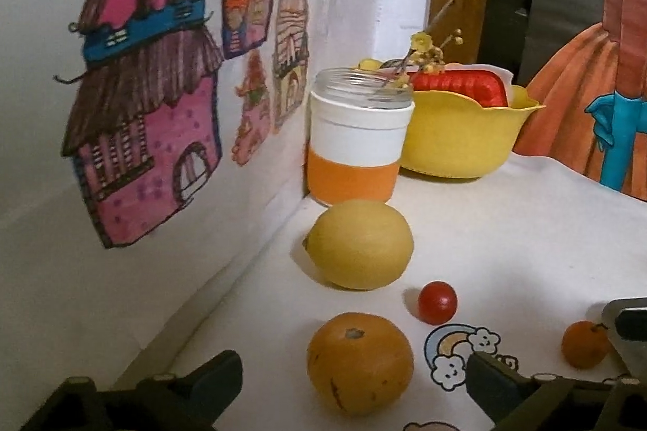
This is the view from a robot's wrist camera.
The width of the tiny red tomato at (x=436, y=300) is 2.3 centimetres.
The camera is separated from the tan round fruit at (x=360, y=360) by 15.4 centimetres.
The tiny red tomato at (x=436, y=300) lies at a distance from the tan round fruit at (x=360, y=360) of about 8.3 centimetres.
